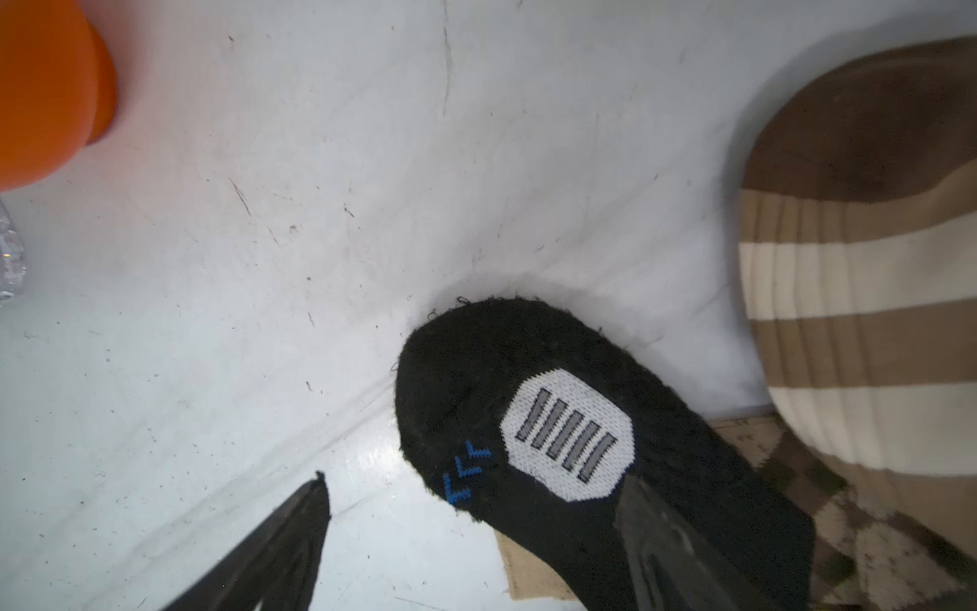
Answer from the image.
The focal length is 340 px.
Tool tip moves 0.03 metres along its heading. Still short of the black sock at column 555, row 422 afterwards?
Yes.
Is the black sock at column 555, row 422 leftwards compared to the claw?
No.
